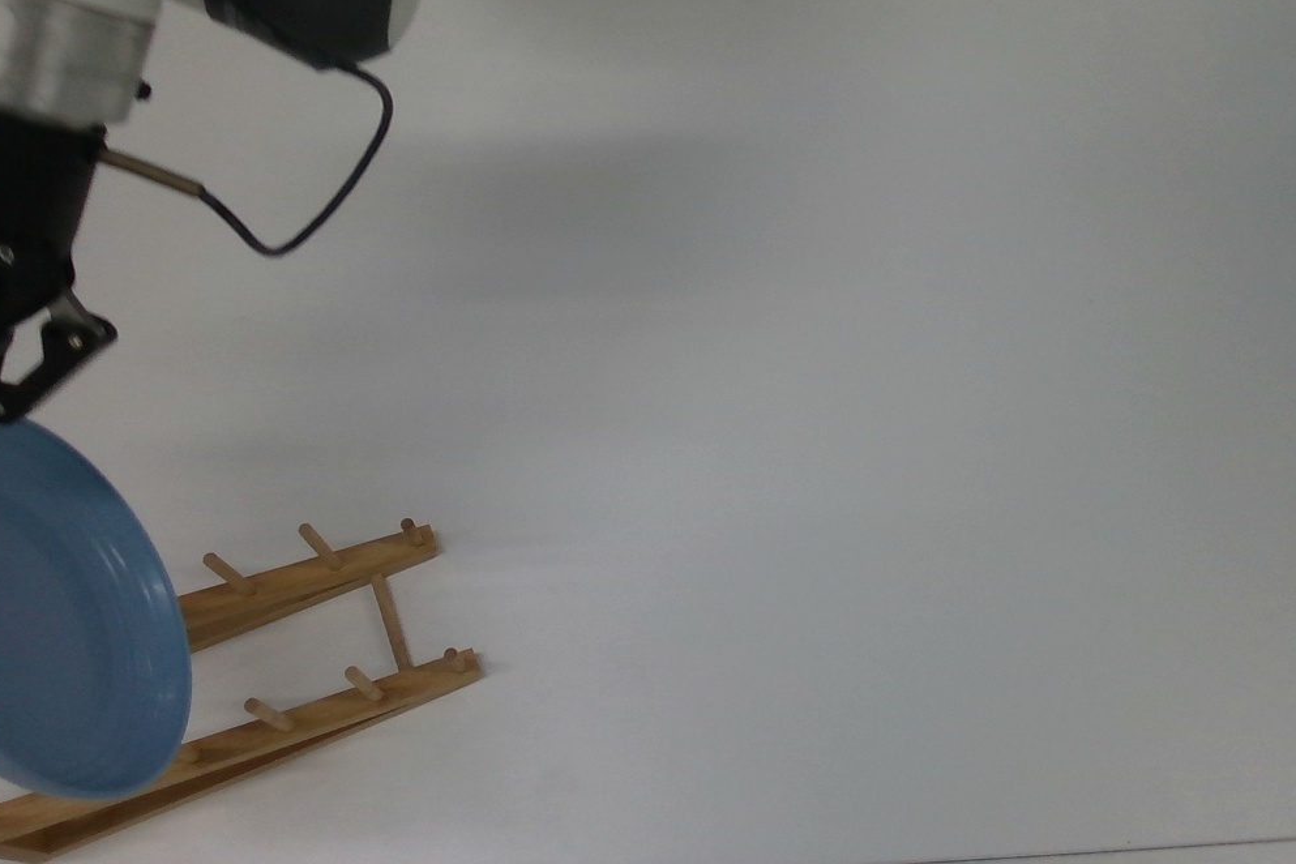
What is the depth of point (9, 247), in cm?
49.3
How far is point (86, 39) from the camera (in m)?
0.458
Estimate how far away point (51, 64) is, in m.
0.453
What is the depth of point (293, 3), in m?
0.531
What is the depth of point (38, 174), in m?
0.473
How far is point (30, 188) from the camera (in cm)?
47.3
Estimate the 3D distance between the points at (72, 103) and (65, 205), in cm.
4.7
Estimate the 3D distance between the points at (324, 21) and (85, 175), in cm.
12.5
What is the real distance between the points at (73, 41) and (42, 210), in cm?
7.3
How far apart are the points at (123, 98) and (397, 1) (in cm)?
13.2
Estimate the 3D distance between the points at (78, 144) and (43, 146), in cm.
1.6
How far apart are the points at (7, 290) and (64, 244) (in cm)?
3.1
